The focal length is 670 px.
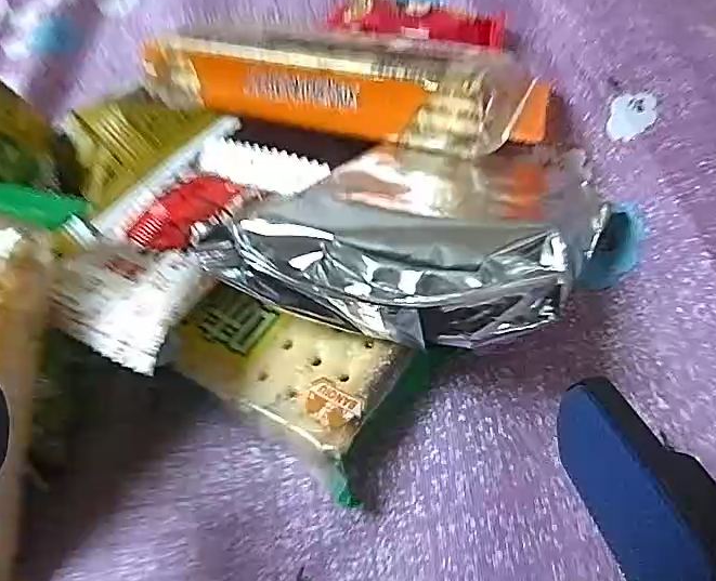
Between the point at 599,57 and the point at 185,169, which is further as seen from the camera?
the point at 599,57

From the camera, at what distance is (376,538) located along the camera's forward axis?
0.143m

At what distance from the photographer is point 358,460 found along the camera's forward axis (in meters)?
0.152

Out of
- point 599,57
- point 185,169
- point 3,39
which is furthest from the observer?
point 3,39

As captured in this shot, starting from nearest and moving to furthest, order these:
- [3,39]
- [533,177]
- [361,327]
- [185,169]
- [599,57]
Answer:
[361,327] → [533,177] → [185,169] → [599,57] → [3,39]

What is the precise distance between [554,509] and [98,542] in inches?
4.18

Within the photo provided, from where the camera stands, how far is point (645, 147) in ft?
0.625

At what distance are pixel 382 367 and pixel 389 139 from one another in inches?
2.49

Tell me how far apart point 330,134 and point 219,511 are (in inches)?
4.20

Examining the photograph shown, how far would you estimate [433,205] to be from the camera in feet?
0.480

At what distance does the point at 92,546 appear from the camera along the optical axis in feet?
0.476

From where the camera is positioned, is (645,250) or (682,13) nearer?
(645,250)

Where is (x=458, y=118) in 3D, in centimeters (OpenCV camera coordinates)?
(2.6, -4.3, 16.6)

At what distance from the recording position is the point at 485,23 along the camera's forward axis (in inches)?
8.79

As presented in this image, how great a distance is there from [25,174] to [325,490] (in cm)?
12.9

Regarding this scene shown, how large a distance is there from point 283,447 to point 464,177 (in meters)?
0.079

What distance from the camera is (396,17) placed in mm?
219

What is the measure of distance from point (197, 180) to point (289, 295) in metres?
0.045

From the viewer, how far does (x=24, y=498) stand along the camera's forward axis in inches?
5.98

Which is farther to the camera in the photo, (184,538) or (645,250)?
(645,250)

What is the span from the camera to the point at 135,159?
183 millimetres

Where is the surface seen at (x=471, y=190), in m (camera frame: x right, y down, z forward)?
(0.027, -0.023, 0.154)

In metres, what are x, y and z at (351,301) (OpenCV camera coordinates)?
(-0.001, 0.002, 0.134)
